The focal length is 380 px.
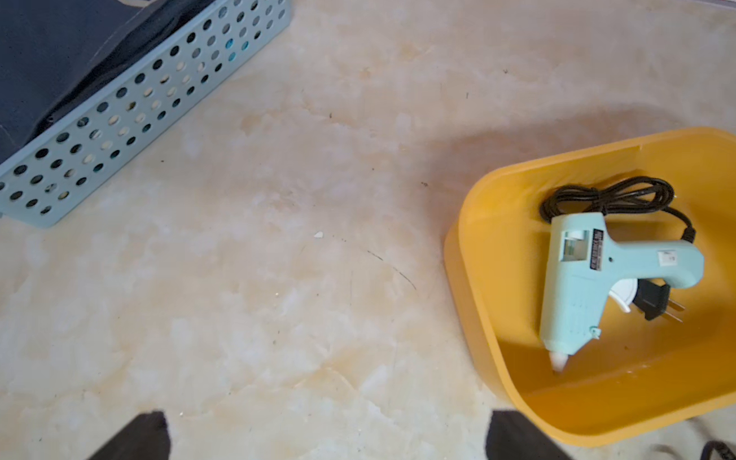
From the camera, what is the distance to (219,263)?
284 mm

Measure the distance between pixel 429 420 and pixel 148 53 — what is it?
30.3 centimetres

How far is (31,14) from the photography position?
0.228 metres

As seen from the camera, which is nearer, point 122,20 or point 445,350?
point 122,20

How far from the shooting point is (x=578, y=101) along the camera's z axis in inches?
14.84

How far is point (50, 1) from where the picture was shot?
0.758 ft

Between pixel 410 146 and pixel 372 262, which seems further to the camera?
pixel 410 146

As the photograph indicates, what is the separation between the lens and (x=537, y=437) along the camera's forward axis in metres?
0.090

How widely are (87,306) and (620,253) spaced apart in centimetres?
39.2

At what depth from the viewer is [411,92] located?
350 mm

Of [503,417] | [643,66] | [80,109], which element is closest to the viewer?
[503,417]

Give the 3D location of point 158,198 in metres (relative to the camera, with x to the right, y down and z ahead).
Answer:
(-0.168, -0.024, 0.288)

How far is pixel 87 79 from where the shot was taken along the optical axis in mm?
219

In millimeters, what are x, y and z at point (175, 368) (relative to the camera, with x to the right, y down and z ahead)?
(-138, 93, 261)

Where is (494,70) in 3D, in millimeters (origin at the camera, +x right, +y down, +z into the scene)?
(117, -141, 371)

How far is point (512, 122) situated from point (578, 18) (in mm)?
142

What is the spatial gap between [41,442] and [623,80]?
1.824ft

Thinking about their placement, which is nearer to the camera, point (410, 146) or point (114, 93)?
point (114, 93)

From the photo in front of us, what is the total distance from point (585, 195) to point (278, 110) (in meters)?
0.263

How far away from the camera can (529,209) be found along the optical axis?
0.335 meters

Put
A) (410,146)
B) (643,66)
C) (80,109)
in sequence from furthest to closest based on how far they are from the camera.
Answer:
(643,66)
(410,146)
(80,109)

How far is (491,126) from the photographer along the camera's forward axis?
0.355 meters
